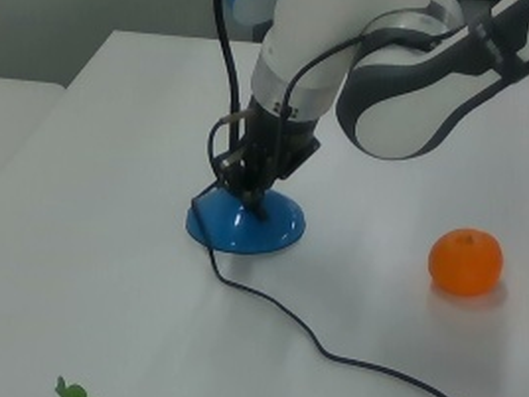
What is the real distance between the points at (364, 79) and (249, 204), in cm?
31.2
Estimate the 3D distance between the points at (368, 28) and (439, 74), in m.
0.12
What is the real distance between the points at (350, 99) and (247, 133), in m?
0.19
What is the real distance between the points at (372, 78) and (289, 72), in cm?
11.6
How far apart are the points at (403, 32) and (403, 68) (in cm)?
5.1
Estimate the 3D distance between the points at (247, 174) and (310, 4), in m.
0.28
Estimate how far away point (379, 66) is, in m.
1.06
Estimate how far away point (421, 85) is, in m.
1.03
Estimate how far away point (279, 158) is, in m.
1.30
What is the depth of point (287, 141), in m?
1.23
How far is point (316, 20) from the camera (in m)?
1.09
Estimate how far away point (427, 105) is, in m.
1.04
